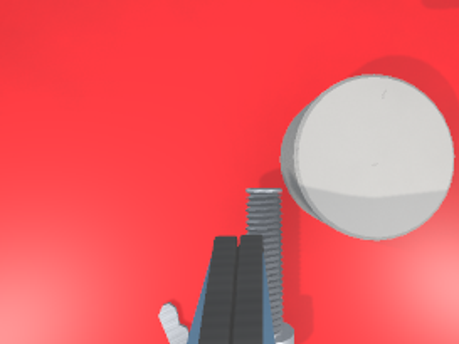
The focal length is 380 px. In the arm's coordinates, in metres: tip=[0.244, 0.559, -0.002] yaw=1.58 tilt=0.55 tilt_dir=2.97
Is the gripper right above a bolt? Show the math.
Bolt: at (269, 225)
Going straight down, the gripper lands at: (236, 219)
Offset right in the image: about 0.013 m
Offset up in the image: about -0.001 m
Image right, in the arm's axes = (cos(yaw), sin(yaw)) = (cos(1.58), sin(1.58)) = (-0.009, 1.000)
Image up, in the arm's axes = (-sin(yaw), cos(yaw)) = (-1.000, -0.009)
Move = offset right * image right + offset up * image up = 0.013 * (-0.009, 1.000) + (-0.001) * (-1.000, -0.009) = (0.001, 0.013) m
Goal = tip + move = (0.244, 0.559) + (0.001, 0.013) = (0.245, 0.572) m
Distance to move = sqrt(0.001^2 + 0.013^2) = 0.013 m
Lined up (within 0.02 m)? 0.013 < 0.02, so yes
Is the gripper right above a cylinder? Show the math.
Cylinder: at (369, 158)
Going straight down, the gripper lands at: (236, 219)
Offset right in the image: about 0.048 m
Offset up in the image: about 0.024 m
Image right, in the arm's axes = (cos(yaw), sin(yaw)) = (cos(1.58), sin(1.58)) = (-0.009, 1.000)
Image up, in the arm's axes = (-sin(yaw), cos(yaw)) = (-1.000, -0.009)
Move = offset right * image right + offset up * image up = 0.048 * (-0.009, 1.000) + 0.024 * (-1.000, -0.009) = (-0.024, 0.048) m
Goal = tip + move = (0.244, 0.559) + (-0.024, 0.048) = (0.220, 0.607) m
Distance to move = sqrt((-0.024)^2 + 0.048^2) = 0.054 m
Lined up (within 0.02 m)? 0.054 >= 0.02, so no
